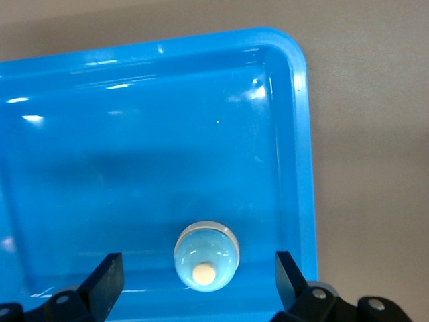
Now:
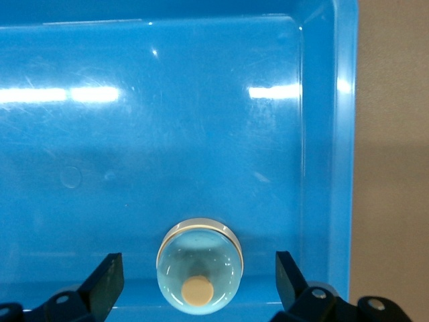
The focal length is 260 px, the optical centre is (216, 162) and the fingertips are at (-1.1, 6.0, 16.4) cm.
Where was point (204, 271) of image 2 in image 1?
[209, 260]
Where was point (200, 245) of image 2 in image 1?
[205, 241]
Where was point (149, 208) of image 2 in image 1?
[167, 210]
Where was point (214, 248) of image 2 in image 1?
[215, 243]
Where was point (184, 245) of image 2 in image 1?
[193, 242]
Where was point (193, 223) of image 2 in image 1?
[199, 225]
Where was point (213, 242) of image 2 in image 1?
[214, 239]
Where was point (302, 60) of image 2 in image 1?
[271, 83]
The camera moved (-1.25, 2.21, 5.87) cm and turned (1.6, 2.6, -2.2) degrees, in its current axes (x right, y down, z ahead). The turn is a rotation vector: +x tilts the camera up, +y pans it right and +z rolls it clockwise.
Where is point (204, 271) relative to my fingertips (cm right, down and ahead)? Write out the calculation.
Same point in image 1: (209, 260)
Lens distortion: small
Corrected for the turn = (209, 260) rotated by (-1.6, -2.6, 2.2) degrees = (193, 268)
Shift in x = 193 - 204 = -11 px
Pixels from centre = 193 - 216 = -23 px
Depth = (focal length * move right - pixels from centre * move ahead) / shift = (260 * (-1.25) - (-23) * 5.87) / (-11) = (-325 - (-135.01)) / (-11) = -189.99 / (-11) = 17.3 cm
Right of the camera = (x - centre x) * depth / focal length = (204 - 216) * 17.3 / 260 = -0.8 cm
Down from the camera = (y - centre y) * depth / focal length = (271 - 162) * 17.3 / 260 = 7.3 cm
From the fingertips = (right, down, depth) - fingertips = (-0.8, 7.3, 17.3) - (-1.1, 6.0, 16.4) = (0.3, 1.3, 0.9) cm
Would closing now pinch that exact spot? maybe
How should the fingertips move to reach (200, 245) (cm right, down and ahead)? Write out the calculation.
Same point in image 1: (205, 241)
Lens distortion: small
Corrected for the turn = (205, 241) rotated by (-1.6, -2.6, 2.2) degrees = (190, 249)
Shift in x = 190 - 200 = -10 px
Pixels from centre = 190 - 216 = -26 px
Depth = (focal length * move right - pixels from centre * move ahead) / shift = (260 * (-1.25) - (-26) * 5.87) / (-10) = (-325 - (-152.62)) / (-10) = -172.38 / (-10) = 17.2 cm
Right of the camera = (x - centre x) * depth / focal length = (200 - 216) * 17.2 / 260 = -1.1 cm
Down from the camera = (y - centre y) * depth / focal length = (245 - 162) * 17.2 / 260 = 5.5 cm
From the fingertips = (right, down, depth) - fingertips = (-1.1, 5.5, 17.2) - (-1.1, 6.0, 16.4) = (0.0, -0.5, 0.8) cm
Would closing now pinch that exact spot? maybe
